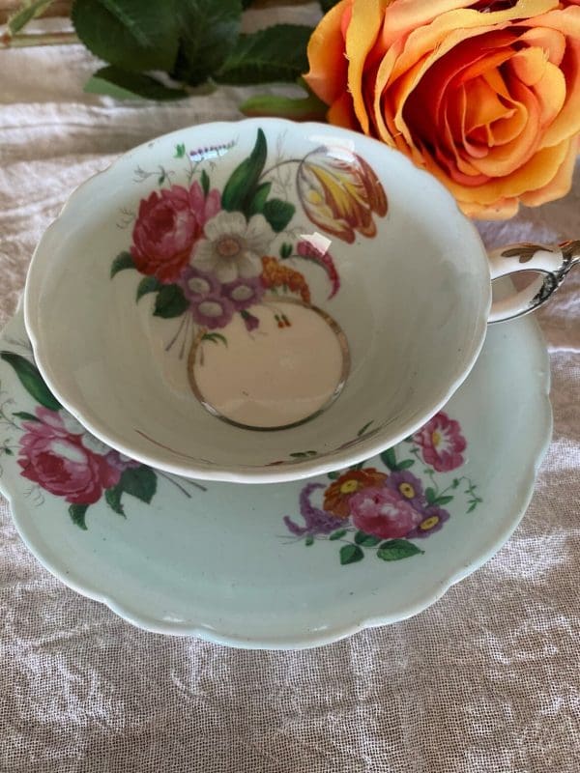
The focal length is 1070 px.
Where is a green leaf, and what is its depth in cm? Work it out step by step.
Pixel: (130, 86)
Opposite edges: (88, 79), (187, 95)
Apparent size = sqrt((187 - 88)^2 + (95 - 79)^2) = 100 px
Real size ≈ 3.0 cm
Distance from the camera = focal length * real size / apparent size = 1070 * 3.0 / 100 = 32.1 cm
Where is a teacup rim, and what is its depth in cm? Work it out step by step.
Pixel: (289, 466)
Opposite edges: (30, 338), (486, 327)
Apparent size = sqrt((486 - 30)^2 + (338 - 327)^2) = 456 px
Real size ≈ 9.2 cm
Distance from the camera = focal length * real size / apparent size = 1070 * 9.2 / 456 = 21.6 cm
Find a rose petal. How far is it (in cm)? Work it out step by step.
Pixel: (509, 182)
Opposite edges: (448, 187), (562, 162)
Apparent size = sqrt((562 - 448)^2 + (187 - 162)^2) = 117 px
Real size ≈ 3.0 cm
Distance from the camera = focal length * real size / apparent size = 1070 * 3.0 / 117 = 27.4 cm
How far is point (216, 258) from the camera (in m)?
0.287
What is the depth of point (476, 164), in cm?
27.0
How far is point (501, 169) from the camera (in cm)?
26.9
